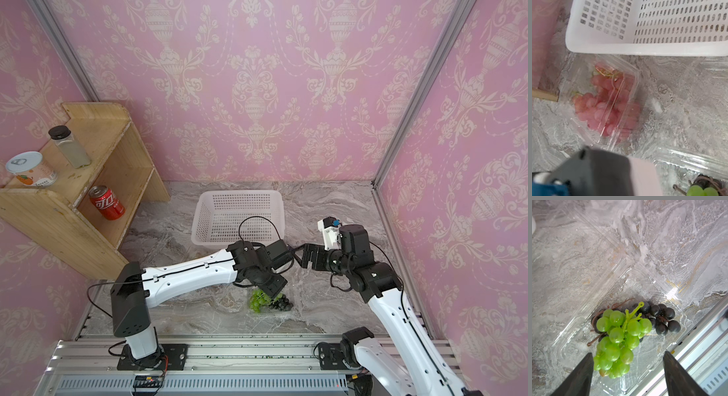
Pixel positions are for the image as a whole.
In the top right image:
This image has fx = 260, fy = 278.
Q1. The point at (666,5) is how far from the camera?
A1. roughly 45.7 cm

Q2. The point at (543,146) is how far from the camera?
A2. roughly 68.7 cm

Q3. The point at (563,71) is how far from the camera?
A3. roughly 69.5 cm

Q4. The point at (688,23) is how far from the camera?
A4. roughly 40.7 cm

Q5. The point at (638,122) is how far from the camera?
A5. roughly 45.5 cm

Q6. The point at (654,154) is how far from the camera?
A6. roughly 41.2 cm

